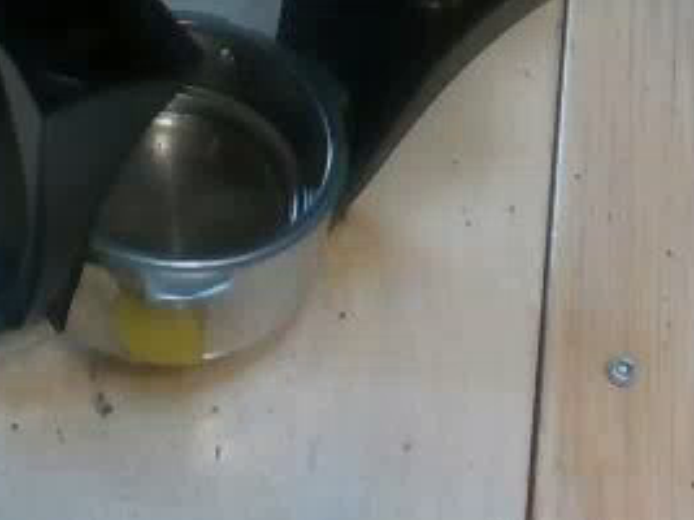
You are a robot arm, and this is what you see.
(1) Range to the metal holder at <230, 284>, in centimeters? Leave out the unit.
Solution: 26.6
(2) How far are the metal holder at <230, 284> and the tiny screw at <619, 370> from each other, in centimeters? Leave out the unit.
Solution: 8.5
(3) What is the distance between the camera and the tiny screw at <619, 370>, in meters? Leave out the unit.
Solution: 0.306
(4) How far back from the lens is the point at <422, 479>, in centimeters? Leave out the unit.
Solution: 29.1
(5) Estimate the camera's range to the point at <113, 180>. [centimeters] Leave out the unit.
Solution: 23.9
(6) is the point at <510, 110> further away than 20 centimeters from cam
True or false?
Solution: true
